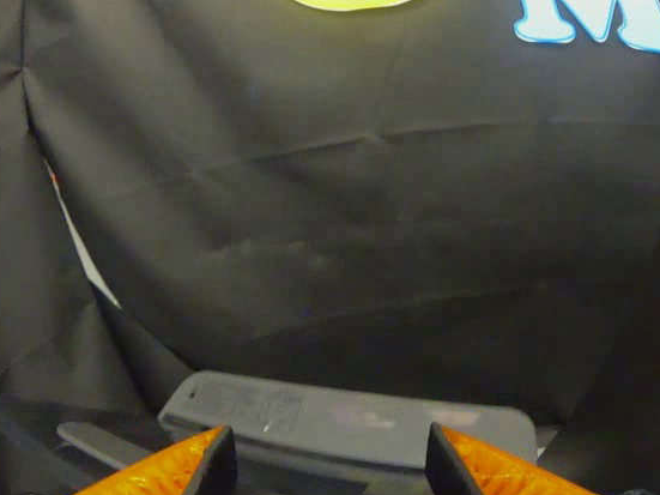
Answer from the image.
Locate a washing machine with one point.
No washing machine in this image
How far away from the viewer does the spot at pixel (7, 191) sit? Give it in cm. A rough figure will do. Say it as you would aloud.
Forty-six centimetres
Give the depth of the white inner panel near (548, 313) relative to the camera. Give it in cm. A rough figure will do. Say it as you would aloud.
Can't see any white inner panel
How far is the black cloth wall near (339, 197) from where the picture was taken? Give it in cm. A rough figure will do. Say it as you would aloud.
Fifty-one centimetres
